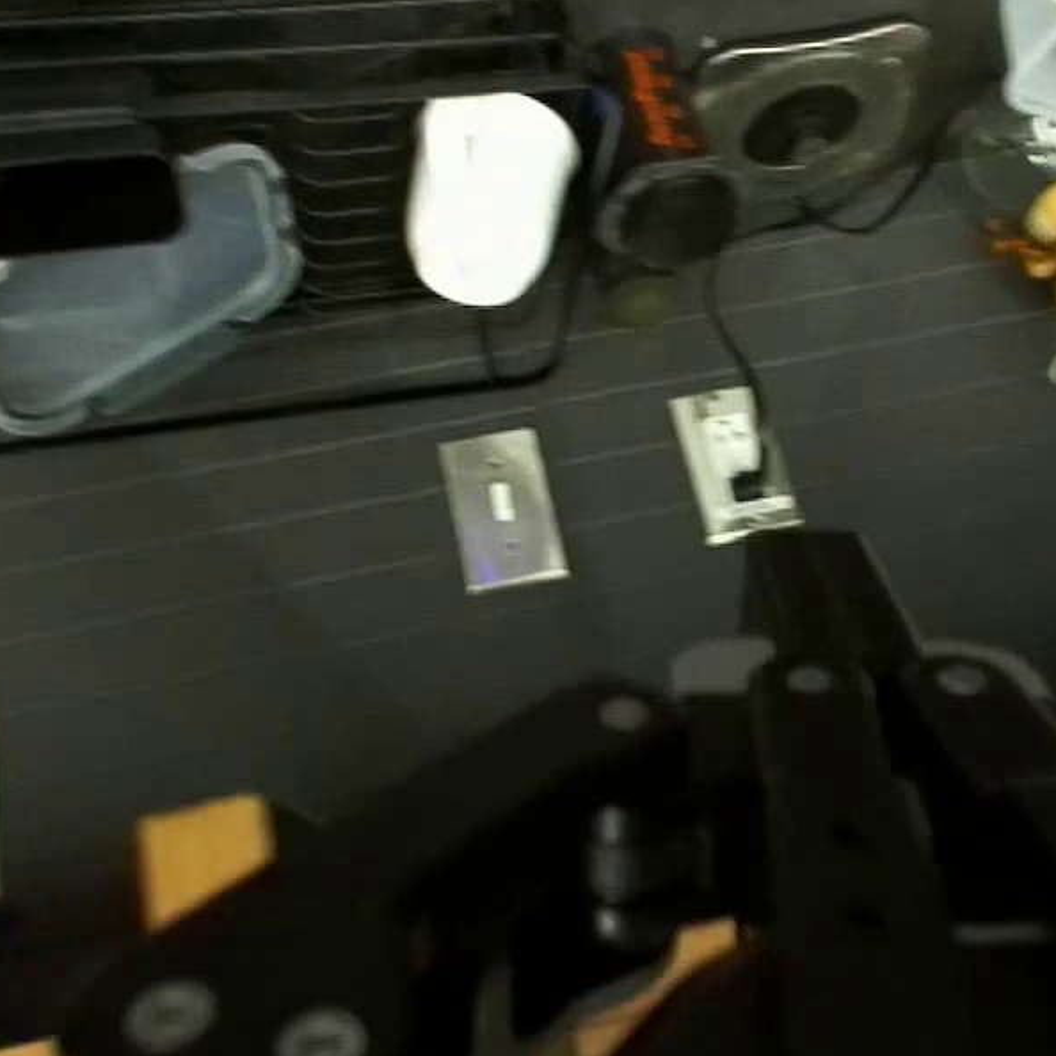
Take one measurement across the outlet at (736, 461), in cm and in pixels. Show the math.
True size ≈ 6.6 cm
Edge pixels: (688, 475), (775, 451)
Size in the image = √((775 − 688)² + (475 − 451)²) = 90 px
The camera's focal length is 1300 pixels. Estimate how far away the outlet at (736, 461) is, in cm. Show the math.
Depth = focal length × true size ÷ size in the image = 1300 × 6.6 ÷ 90 = 95.3 cm
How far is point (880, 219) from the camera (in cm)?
101.8
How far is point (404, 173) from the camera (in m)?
0.80
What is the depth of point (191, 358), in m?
0.81
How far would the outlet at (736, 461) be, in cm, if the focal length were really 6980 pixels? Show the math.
Depth = focal length × true size ÷ size in the image = 6980 × 6.6 ÷ 90 = 511.9 cm
